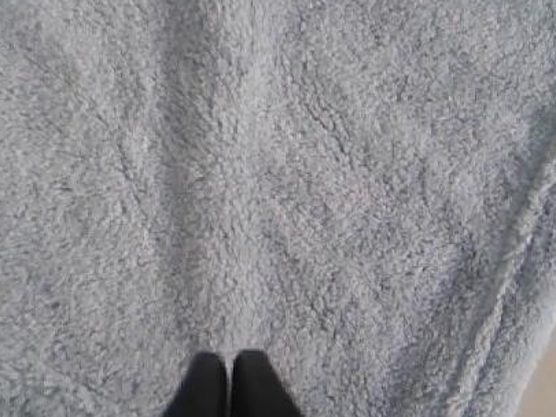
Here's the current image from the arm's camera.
- How much distance separates the camera from point (102, 87)? Say it as you would aloud.
- Nineteen centimetres
- Can you estimate how far point (206, 113) is from point (52, 26)? Say it as you would aloud.
- Five centimetres
- depth from camera for point (139, 69)
Say it as you would aloud.
- Twenty centimetres
- What's the length of the vector from point (139, 69) to point (150, 324)? Say it as you would aloud.
- Seven centimetres
- What depth would a depth sensor at the camera report for point (499, 280)? Say it as you would aloud.
- Twenty-one centimetres
- What's the camera's distance to point (150, 324)? Say it as you would aloud.
- Nineteen centimetres
